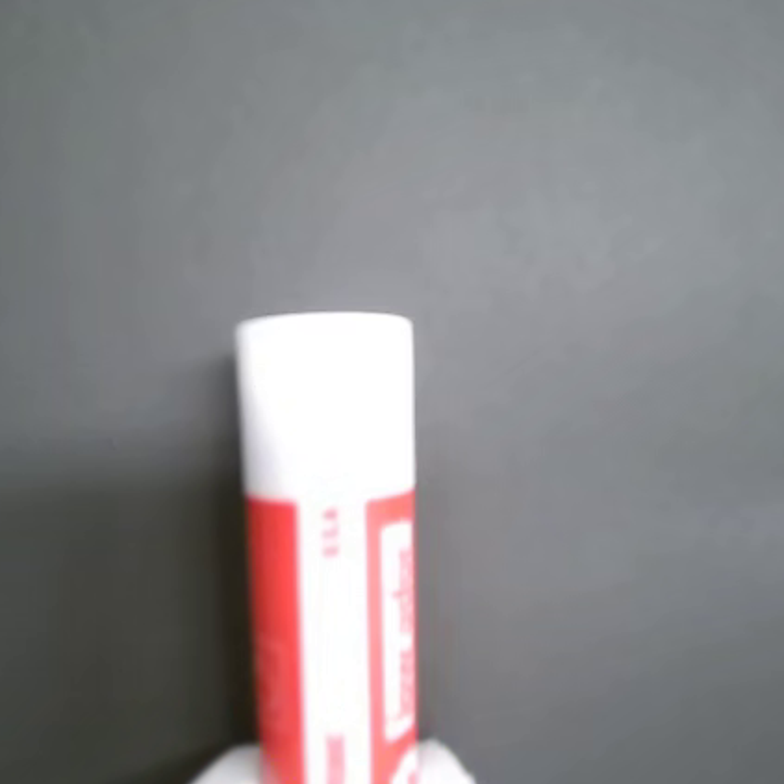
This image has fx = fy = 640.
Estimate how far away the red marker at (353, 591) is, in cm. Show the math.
True size ≈ 1.6 cm
Edges: (253, 593), (414, 590)
Apparent size = √((414 - 253)² + (593 - 590)²) = 161 px
Distance = focal length · true size / apparent size = 640 · 1.6 / 161 = 6.4 cm
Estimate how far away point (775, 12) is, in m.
0.074
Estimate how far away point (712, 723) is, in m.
0.082
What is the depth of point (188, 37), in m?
0.075
